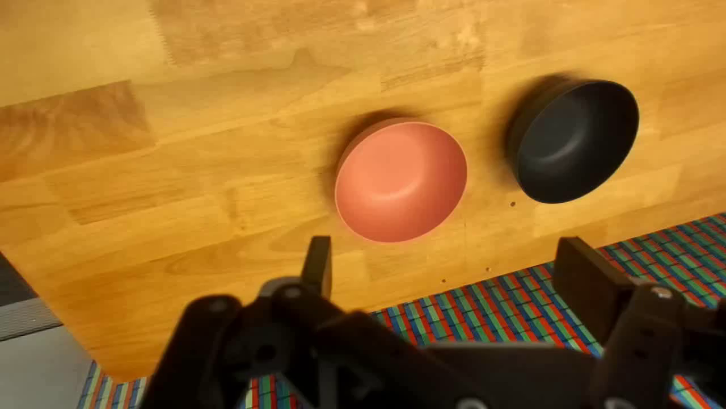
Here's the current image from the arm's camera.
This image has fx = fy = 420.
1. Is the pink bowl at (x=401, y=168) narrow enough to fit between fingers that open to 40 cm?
yep
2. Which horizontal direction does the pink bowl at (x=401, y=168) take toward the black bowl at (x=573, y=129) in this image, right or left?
right
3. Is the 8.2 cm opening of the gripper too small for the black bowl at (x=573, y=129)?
yep
